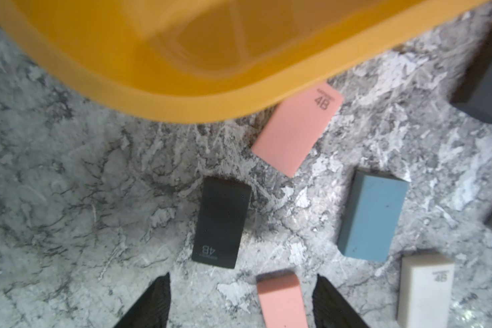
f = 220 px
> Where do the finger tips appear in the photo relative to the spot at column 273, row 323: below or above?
above
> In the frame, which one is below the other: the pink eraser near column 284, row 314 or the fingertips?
the pink eraser near column 284, row 314
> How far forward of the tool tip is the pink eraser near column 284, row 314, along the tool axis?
about 0.6 in
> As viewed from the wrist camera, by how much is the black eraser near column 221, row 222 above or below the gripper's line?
up 0.3 in
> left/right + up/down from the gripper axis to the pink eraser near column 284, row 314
right 1.1 in, then down 1.7 in
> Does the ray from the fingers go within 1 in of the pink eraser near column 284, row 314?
nope
